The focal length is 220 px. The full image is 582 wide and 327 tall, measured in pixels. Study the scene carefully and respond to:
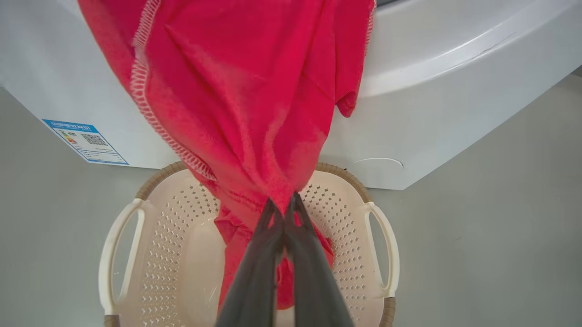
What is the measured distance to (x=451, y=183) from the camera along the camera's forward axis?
464 millimetres

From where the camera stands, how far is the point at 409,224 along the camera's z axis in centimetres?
40.3

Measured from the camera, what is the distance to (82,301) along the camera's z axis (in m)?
0.275

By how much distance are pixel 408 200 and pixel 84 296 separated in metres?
0.536

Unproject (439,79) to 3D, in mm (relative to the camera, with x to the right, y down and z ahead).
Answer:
(138, -72, 201)

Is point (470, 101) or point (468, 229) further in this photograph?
point (468, 229)

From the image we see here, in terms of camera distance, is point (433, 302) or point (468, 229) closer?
point (433, 302)

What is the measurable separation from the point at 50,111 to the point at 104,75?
0.114 m

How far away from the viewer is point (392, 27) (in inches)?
6.97

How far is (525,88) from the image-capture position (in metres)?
0.208

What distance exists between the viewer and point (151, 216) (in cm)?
24.9

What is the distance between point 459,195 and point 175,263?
1.753 ft

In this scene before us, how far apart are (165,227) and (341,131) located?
25.1 centimetres

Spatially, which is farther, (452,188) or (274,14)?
(452,188)

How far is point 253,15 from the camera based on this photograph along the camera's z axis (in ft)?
0.452

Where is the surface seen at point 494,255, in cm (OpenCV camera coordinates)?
(38.4, 18.5, 39.9)

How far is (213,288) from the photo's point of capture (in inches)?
12.01

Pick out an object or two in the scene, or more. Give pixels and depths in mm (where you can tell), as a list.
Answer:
- basket [382, 236]
- blue label [84, 141]: 294 mm
- cloth [245, 91]
